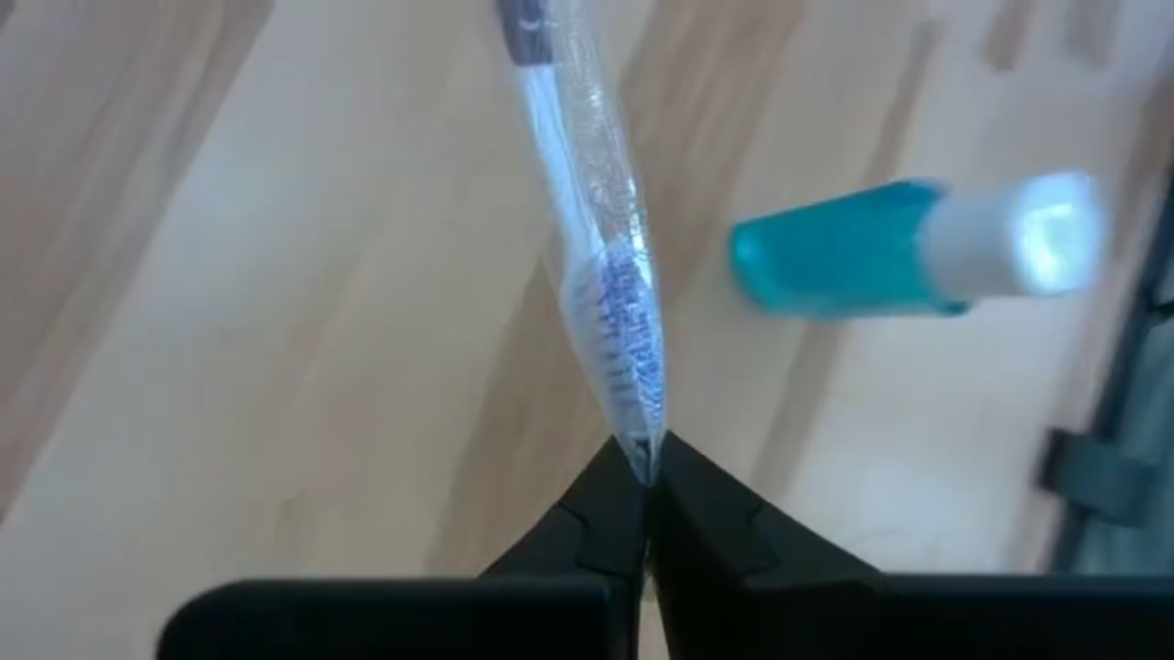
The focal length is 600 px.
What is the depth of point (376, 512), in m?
0.156
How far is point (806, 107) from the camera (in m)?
0.195
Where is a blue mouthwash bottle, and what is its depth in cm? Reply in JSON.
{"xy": [903, 248], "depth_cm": 12.6}
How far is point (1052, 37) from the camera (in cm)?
22.9
